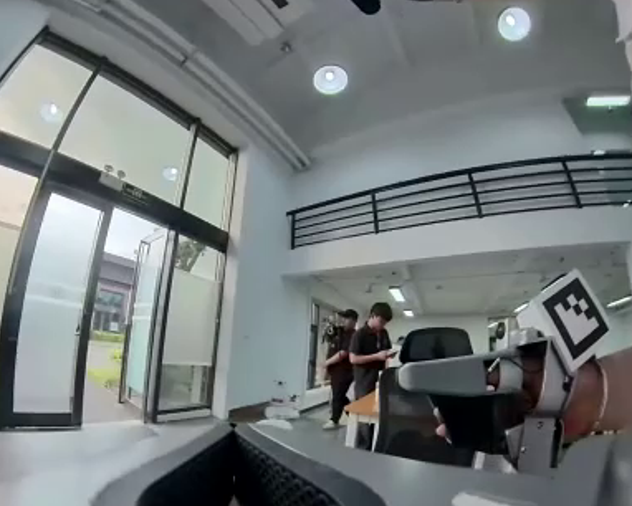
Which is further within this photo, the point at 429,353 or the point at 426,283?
the point at 426,283

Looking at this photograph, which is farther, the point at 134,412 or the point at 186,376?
the point at 186,376

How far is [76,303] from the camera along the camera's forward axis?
1.59 metres

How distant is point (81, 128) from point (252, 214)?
102.35 inches

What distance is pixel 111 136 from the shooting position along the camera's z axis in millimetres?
2217

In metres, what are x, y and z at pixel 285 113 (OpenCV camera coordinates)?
(-0.440, -2.633, 4.601)

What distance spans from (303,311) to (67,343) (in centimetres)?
397.1

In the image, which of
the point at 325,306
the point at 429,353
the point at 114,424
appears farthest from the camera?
the point at 325,306

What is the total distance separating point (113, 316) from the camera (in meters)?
2.24

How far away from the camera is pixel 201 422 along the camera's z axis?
2369 millimetres

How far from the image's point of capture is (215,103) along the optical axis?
11.205 feet

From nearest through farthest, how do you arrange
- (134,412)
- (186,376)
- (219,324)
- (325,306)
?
1. (134,412)
2. (186,376)
3. (219,324)
4. (325,306)

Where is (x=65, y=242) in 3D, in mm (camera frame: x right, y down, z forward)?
(-2263, -224, 1599)

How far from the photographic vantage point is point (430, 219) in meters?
3.77

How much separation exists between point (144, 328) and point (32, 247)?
1.54 metres

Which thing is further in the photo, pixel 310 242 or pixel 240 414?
pixel 310 242

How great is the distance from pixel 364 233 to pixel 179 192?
2.74 meters

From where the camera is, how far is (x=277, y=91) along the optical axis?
4.27 m

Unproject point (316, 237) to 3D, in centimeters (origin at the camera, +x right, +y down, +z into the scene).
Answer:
(1.9, -27.3, 448.3)

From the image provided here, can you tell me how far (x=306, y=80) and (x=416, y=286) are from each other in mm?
4259

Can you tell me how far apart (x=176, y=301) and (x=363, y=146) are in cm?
407.5

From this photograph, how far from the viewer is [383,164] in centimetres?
435.7

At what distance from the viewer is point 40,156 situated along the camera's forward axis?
1431mm
